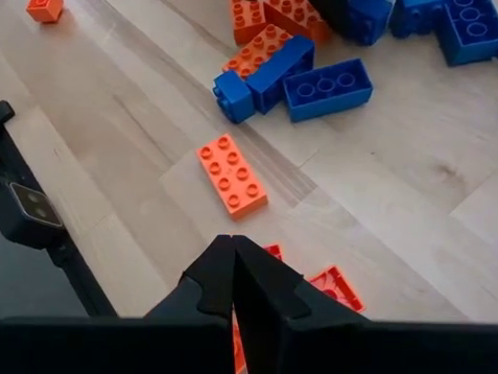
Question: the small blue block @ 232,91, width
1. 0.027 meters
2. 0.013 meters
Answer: 1

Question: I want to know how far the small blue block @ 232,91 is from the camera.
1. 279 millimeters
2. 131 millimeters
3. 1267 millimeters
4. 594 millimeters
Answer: 1

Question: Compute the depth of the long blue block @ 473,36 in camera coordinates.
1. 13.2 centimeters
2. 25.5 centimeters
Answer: 2

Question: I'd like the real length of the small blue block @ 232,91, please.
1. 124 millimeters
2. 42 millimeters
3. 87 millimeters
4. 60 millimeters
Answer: 2

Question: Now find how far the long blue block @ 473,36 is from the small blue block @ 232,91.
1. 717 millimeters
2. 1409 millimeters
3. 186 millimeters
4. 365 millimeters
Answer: 3

